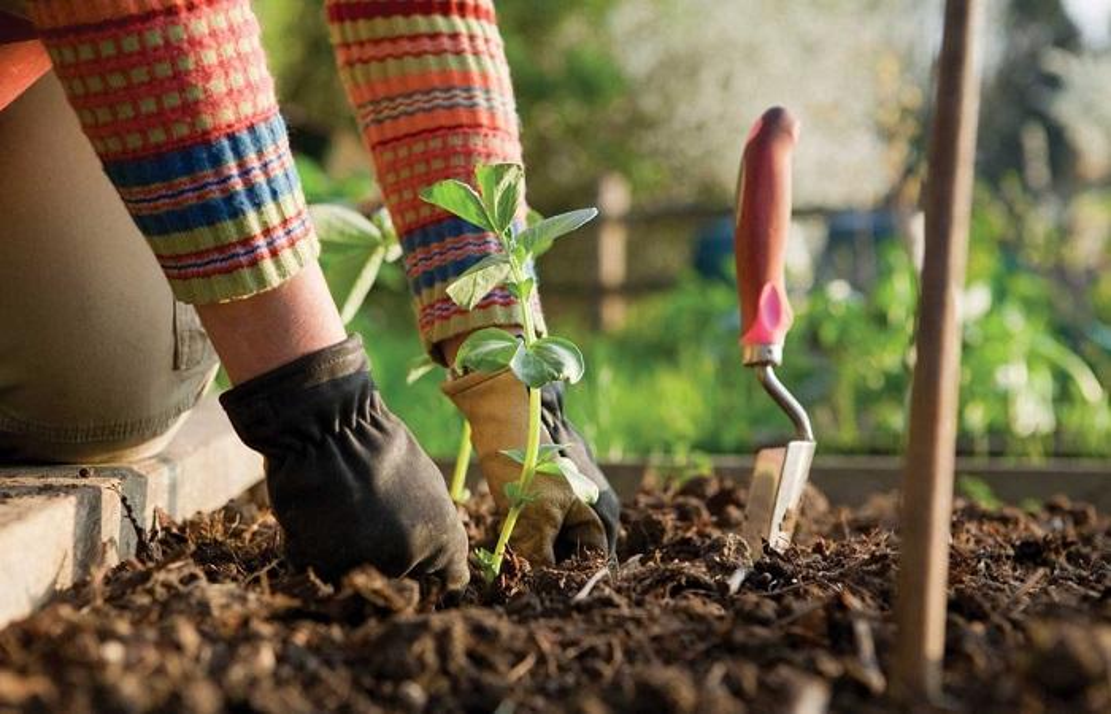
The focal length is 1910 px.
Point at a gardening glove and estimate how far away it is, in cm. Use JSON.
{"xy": [348, 470], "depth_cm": 104.6}
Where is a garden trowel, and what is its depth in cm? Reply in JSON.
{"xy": [768, 324], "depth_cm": 123.7}
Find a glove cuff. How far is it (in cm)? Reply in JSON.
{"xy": [302, 399], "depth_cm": 103.7}
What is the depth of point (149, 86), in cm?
99.9
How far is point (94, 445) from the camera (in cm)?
128.9
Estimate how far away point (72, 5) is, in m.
0.99
